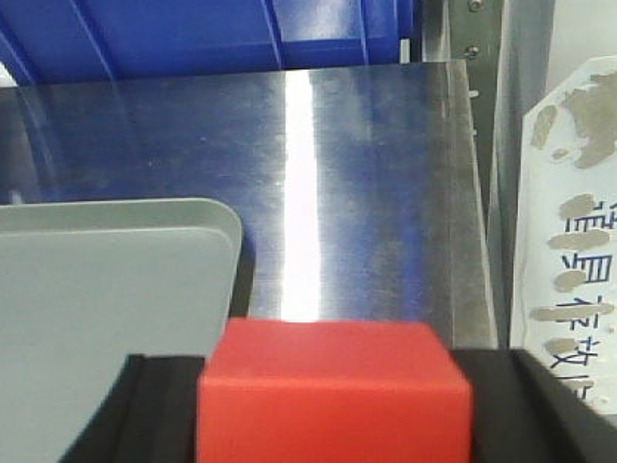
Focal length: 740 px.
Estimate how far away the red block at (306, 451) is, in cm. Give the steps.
True size ≈ 3.2 cm
Edge pixels: (197, 451), (471, 451)
Size in the image = 471 − 197 = 274 px
Distance from the camera = focal length × true size ÷ size in the image = 740 × 3.2 ÷ 274 = 8.6 cm
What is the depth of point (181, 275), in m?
0.398
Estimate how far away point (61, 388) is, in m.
0.358
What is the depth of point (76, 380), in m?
0.360
